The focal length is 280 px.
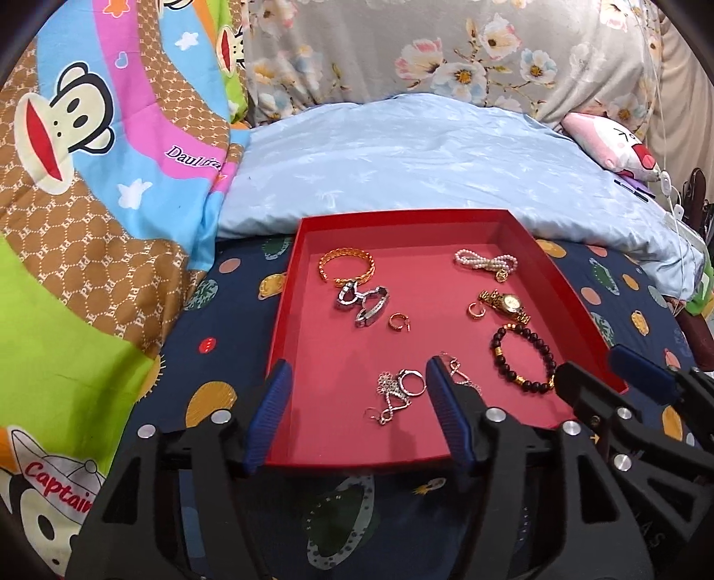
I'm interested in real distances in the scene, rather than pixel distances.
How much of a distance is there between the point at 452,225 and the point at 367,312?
0.467 feet

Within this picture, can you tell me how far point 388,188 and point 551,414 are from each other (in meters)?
0.317

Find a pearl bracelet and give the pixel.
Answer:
(485,261)

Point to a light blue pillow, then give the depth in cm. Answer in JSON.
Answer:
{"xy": [401, 165], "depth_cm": 40.9}

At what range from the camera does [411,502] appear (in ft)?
0.419

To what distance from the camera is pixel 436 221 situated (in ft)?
0.937

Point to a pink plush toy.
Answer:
(611,142)

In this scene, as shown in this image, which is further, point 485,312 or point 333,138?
point 333,138

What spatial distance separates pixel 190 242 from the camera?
27.2cm

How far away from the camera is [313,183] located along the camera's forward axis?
1.204 ft

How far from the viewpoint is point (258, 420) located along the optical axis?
0.246 ft

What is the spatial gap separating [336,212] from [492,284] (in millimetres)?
190

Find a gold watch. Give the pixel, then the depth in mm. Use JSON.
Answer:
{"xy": [504, 304], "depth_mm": 221}

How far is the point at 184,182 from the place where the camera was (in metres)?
0.327

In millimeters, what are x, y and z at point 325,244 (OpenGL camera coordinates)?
(-34, 50, -298)

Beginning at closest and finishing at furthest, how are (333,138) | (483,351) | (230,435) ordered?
(230,435)
(483,351)
(333,138)

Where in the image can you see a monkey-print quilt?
(89, 178)

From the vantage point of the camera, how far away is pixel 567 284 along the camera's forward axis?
18.5 centimetres

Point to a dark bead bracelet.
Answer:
[522, 358]

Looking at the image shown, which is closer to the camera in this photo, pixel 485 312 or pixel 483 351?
pixel 483 351

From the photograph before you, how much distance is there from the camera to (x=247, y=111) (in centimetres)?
74.9

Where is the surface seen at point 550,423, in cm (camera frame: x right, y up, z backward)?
(14.4, -9.9, -14.9)

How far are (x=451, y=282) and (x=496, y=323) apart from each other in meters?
0.063
